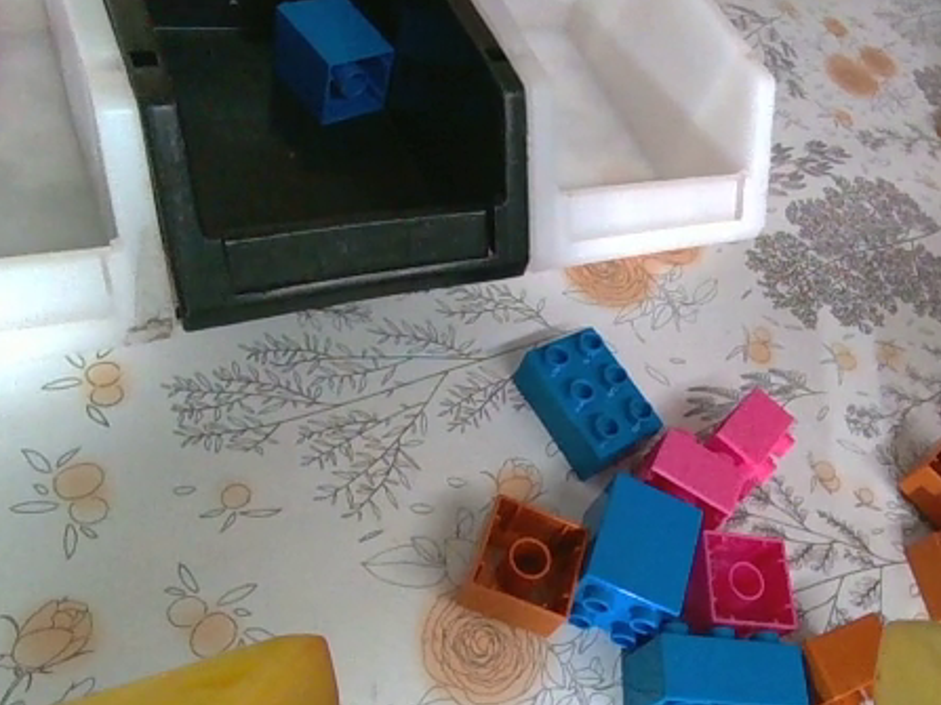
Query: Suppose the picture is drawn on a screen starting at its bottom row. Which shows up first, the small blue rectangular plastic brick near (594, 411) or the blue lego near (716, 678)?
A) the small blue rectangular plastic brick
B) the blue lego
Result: B) the blue lego
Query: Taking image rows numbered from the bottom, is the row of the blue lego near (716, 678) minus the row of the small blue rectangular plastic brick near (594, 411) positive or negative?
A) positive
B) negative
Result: B) negative
